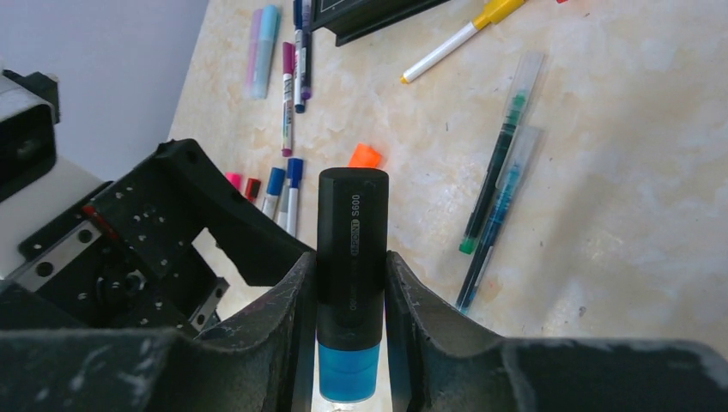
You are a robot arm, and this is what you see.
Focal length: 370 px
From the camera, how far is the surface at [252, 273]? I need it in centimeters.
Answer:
Its depth is about 22.4 centimeters.
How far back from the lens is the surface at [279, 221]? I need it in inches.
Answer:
16.3 inches from the camera.
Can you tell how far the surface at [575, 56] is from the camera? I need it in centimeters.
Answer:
23.0 centimeters from the camera.
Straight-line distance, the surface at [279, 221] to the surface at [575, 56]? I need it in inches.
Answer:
Around 12.3 inches, point to point.
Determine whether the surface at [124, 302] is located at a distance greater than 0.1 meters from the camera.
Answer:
Yes.
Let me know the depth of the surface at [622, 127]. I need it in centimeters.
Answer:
20.9 centimeters.
